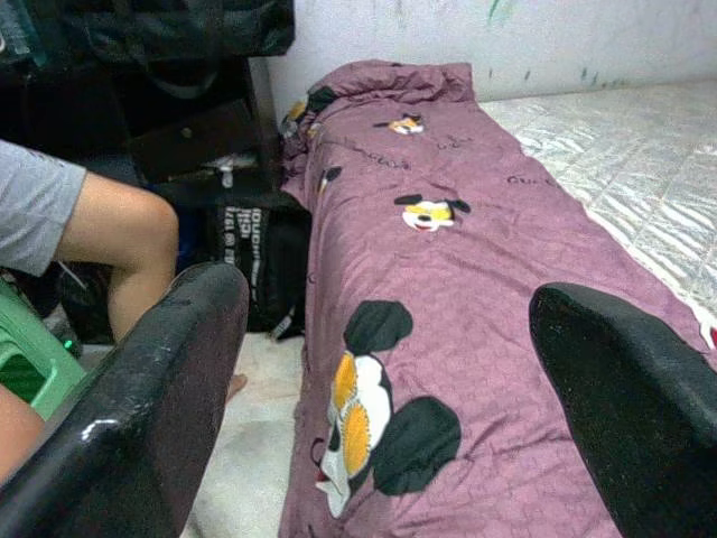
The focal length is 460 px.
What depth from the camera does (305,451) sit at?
78.5 cm

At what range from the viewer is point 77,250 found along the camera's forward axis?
28.27 inches

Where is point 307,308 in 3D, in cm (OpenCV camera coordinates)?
(-11.5, 8.6, 98.8)

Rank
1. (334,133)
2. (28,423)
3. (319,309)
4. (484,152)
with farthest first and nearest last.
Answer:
(334,133)
(484,152)
(319,309)
(28,423)

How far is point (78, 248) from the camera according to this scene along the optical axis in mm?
718

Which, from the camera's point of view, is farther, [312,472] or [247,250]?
[247,250]

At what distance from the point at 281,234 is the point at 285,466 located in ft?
1.723

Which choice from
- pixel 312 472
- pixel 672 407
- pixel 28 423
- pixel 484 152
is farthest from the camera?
pixel 484 152

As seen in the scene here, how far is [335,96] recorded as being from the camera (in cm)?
132.1

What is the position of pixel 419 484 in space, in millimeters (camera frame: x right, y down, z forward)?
(53, 195, 411)

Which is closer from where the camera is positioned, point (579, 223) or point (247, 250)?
point (579, 223)

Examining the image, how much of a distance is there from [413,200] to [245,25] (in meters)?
0.491

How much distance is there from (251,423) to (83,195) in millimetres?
562

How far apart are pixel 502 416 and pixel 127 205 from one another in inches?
25.65

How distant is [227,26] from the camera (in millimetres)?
900

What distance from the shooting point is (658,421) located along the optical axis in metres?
0.063

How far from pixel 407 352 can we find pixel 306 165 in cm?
90.1

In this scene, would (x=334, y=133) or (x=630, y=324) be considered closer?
(x=630, y=324)

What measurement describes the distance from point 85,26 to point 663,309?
3.569ft

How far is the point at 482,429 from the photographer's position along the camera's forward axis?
0.436m

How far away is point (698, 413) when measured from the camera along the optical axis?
5.7cm

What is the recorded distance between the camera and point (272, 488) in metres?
0.866

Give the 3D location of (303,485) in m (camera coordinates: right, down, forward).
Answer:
(-0.092, 0.346, 0.726)
